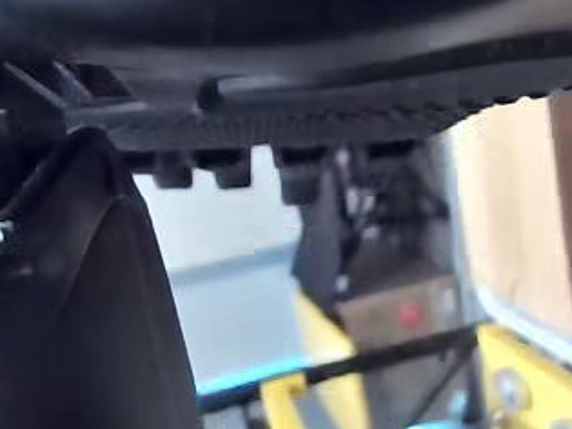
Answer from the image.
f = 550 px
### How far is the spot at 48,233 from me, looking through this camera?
0.055 meters

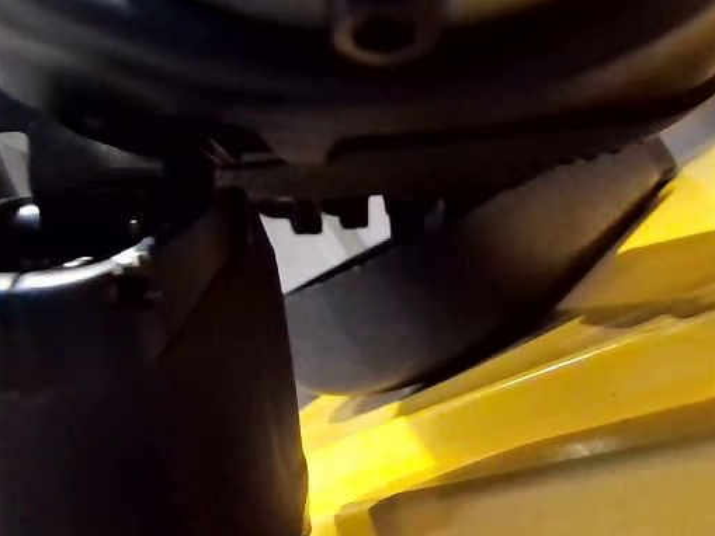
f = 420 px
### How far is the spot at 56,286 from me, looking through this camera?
0.048 meters

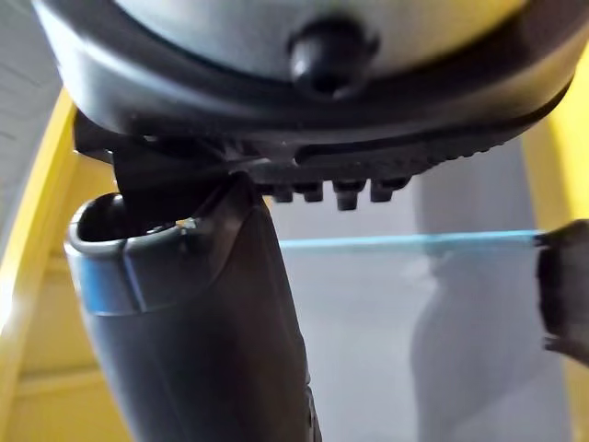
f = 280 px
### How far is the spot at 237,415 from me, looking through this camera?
0.066 meters

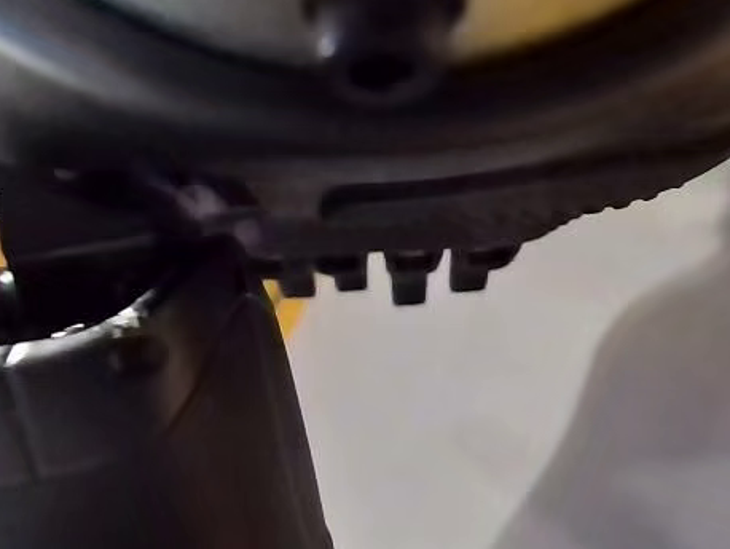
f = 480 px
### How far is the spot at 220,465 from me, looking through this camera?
0.065 meters

